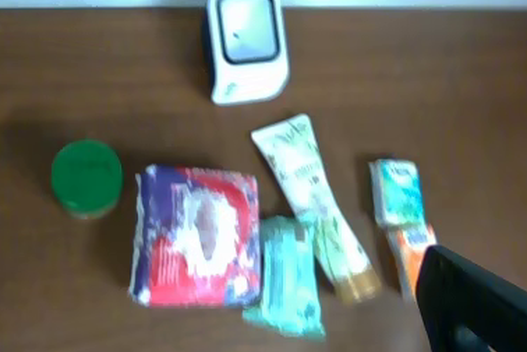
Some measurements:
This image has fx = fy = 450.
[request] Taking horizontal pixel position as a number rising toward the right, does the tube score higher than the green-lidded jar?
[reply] Yes.
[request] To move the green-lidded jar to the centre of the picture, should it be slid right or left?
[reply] Right.
